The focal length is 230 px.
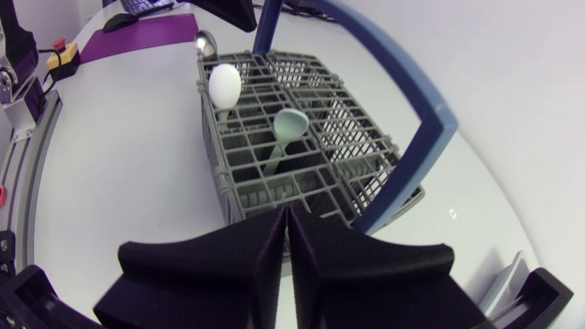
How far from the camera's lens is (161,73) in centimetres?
37.3

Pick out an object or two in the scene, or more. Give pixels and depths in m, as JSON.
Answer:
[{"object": "white spoon", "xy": [223, 83], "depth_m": 0.152}]

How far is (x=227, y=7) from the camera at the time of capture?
17.4 cm

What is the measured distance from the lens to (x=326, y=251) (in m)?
0.05

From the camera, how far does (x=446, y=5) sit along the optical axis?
1.359 ft

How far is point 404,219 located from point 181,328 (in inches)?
12.82

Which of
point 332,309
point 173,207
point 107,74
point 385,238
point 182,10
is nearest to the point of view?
point 332,309

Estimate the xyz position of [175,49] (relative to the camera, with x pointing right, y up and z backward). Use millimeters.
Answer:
(-267, 258, -436)

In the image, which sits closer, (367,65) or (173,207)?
(173,207)

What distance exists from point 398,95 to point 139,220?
0.58 meters

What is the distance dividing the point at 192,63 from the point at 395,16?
0.62m

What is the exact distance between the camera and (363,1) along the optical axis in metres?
0.66

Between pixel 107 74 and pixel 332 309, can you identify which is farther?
pixel 107 74

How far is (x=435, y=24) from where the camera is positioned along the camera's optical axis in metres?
0.47

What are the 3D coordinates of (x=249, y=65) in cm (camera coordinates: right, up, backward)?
(-4.3, 9.9, -21.4)

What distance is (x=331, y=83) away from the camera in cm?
22.5

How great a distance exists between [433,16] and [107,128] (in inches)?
31.23

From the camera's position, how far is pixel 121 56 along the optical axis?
1.260 feet
